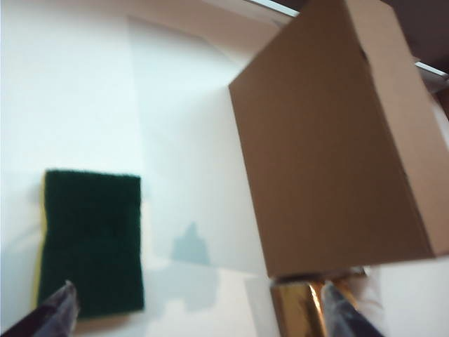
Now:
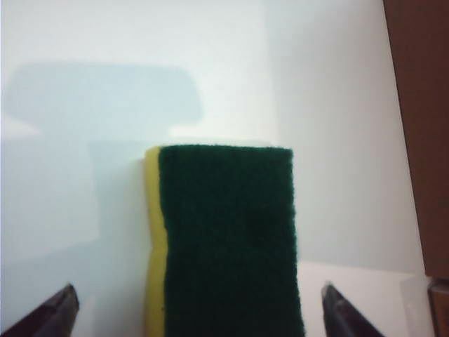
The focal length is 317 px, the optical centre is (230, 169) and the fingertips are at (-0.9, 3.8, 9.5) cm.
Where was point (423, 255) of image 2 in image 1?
[265, 262]
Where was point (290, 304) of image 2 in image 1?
[135, 275]
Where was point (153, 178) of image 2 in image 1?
[42, 191]
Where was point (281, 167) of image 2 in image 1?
[133, 187]
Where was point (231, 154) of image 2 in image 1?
[97, 177]
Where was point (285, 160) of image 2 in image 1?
[136, 183]
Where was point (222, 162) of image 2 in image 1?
[89, 181]
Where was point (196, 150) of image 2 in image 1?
[70, 173]
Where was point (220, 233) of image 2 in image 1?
[85, 226]
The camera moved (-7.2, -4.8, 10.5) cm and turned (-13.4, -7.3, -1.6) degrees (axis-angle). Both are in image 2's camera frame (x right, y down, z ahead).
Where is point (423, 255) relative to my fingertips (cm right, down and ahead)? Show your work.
Same point in image 1: (265, 262)
Lens distortion: small
Corrected for the turn = (265, 262) rotated by (13.4, 7.3, 1.6) degrees = (303, 188)
Parallax in x = 303 - 423 = -120 px
Pixels from centre = 303 - 230 = 73 px
Depth = (focal length * move right - pixels from centre * move ahead) / parallax = (317 * (-7.2) - 73 * 10.5) / (-120) = (-2282.4 - 766.5) / (-120) = -3048.9 / (-120) = 25.4 cm
Right of the camera ~ 15.3 cm
Down from the camera ~ 6.9 cm
Offset = (right, down, depth) - fingertips = (15.3, 6.9, 25.4) - (-0.9, 3.8, 9.5) = (16.2, 3.1, 15.9) cm
Would the fingertips close on that exact spot? no
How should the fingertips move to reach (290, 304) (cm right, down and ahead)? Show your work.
Same point in image 1: (135, 275)
Lens distortion: small
Corrected for the turn = (135, 275) rotated by (13.4, 7.3, 1.6) degrees = (179, 193)
Parallax in x = 179 - 290 = -111 px
Pixels from centre = 179 - 230 = -51 px
Depth = (focal length * move right - pixels from centre * move ahead) / parallax = (317 * (-7.2) - (-51) * 10.5) / (-111) = (-2282.4 - (-535.5)) / (-111) = -1746.9 / (-111) = 15.7 cm
Right of the camera = (x - centre x) * depth / focal length = (290 - 230) * 15.7 / 317 = 3.0 cm
Down from the camera = (y - centre y) * depth / focal length = (304 - 169) * 15.7 / 317 = 6.7 cm
Offset = (right, down, depth) - fingertips = (3.0, 6.7, 15.7) - (-0.9, 3.8, 9.5) = (3.9, 2.9, 6.2) cm
Would the fingertips close on that exact spot? no
